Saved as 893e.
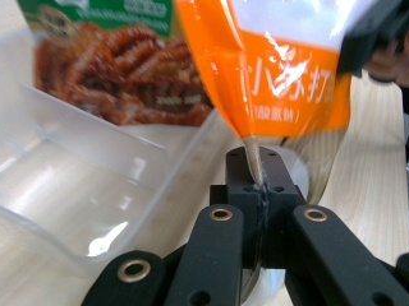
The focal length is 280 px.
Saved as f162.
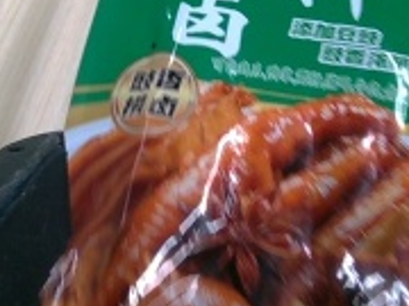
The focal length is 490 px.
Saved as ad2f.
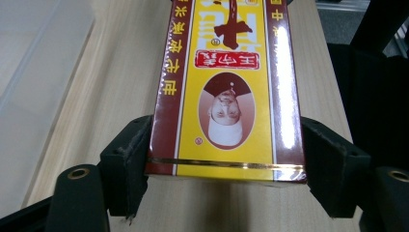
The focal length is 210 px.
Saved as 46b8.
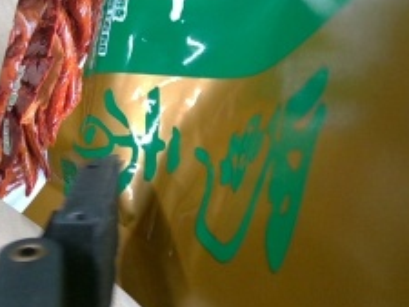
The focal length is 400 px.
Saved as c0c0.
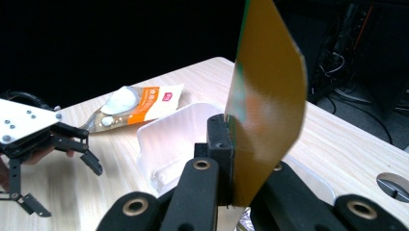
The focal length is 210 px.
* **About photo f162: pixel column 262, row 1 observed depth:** 15.2 cm
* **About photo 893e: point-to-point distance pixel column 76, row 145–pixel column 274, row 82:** 20.3 cm
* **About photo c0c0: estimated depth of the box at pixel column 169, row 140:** 34.4 cm
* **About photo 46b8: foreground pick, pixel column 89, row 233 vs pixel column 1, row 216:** Pixel column 89, row 233
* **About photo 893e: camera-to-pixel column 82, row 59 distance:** 22.0 cm
